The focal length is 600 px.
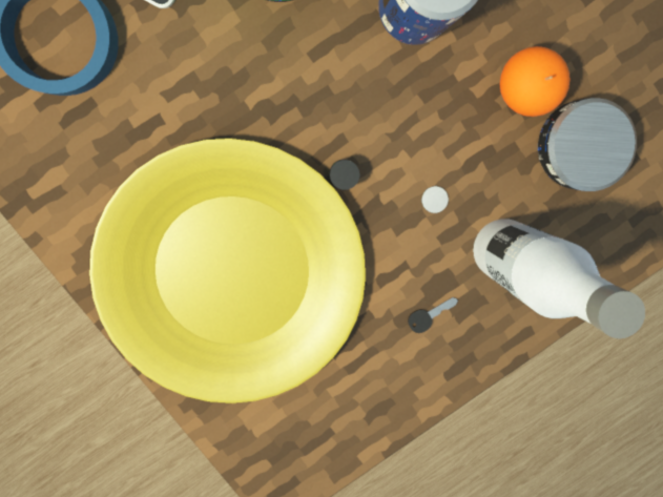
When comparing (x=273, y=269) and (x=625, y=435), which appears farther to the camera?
(x=625, y=435)

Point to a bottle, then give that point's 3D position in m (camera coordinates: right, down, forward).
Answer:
[555, 277], at (0.158, 0.021, 0.414)

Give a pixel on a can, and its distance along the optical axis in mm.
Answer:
(587, 144), 531 mm

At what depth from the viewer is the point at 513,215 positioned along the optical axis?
576 millimetres

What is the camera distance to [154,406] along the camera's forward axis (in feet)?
4.818

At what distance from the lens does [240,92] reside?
0.548 m

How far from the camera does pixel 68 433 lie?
1.473m

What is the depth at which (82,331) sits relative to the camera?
4.694 feet

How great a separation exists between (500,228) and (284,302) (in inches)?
8.50

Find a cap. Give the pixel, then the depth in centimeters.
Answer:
[344, 174], 53.8 centimeters

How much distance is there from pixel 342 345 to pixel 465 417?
3.429 feet

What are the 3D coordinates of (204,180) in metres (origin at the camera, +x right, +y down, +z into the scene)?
(-0.115, -0.062, 0.551)

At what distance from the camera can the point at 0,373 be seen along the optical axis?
4.730 feet

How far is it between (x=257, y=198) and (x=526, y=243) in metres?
0.246

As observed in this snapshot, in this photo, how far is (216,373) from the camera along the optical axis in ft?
1.903

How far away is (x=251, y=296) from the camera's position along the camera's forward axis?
57.7cm

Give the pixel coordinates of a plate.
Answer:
(227, 270)

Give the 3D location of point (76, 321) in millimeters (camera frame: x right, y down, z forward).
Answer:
(-588, 167, 1426)

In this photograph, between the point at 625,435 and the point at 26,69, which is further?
the point at 625,435

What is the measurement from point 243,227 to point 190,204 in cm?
5.2

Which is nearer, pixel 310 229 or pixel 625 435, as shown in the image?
pixel 310 229
